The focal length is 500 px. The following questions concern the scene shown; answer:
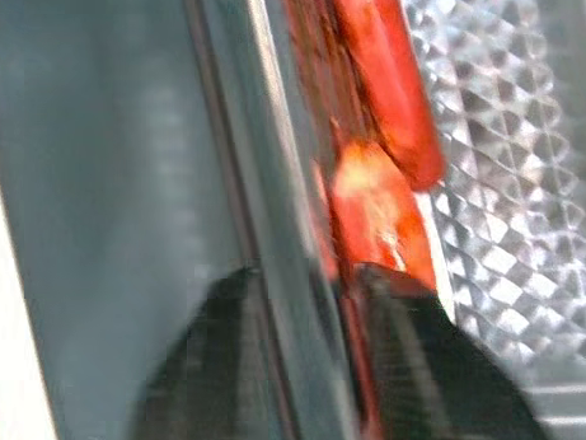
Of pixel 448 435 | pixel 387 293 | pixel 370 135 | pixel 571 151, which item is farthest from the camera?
pixel 571 151

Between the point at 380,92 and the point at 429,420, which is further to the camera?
the point at 380,92

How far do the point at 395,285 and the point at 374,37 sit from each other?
63 millimetres

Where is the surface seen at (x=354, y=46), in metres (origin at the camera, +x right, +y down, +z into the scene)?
(0.014, -0.040, 0.119)

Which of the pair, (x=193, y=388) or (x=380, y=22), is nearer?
(x=193, y=388)

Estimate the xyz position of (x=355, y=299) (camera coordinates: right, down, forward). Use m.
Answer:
(0.012, 0.015, 0.097)

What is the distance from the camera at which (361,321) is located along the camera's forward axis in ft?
0.302

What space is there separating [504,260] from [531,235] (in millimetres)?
17

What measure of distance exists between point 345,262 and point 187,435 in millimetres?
54

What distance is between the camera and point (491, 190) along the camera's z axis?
24.5 cm

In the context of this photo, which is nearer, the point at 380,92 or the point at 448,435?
the point at 448,435

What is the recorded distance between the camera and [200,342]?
0.234 feet

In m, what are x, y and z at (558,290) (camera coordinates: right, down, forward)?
(0.123, 0.033, 0.238)

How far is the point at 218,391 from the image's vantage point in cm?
6.5

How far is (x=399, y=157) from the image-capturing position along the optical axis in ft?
0.409

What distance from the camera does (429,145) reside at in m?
0.127

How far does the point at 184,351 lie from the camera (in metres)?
0.069

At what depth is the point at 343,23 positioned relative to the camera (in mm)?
119

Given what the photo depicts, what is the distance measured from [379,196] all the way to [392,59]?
37 millimetres

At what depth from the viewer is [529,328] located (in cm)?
24.4

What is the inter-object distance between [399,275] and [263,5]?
6.2 centimetres

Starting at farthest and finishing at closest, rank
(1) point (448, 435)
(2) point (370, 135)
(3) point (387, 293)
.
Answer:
(2) point (370, 135), (3) point (387, 293), (1) point (448, 435)
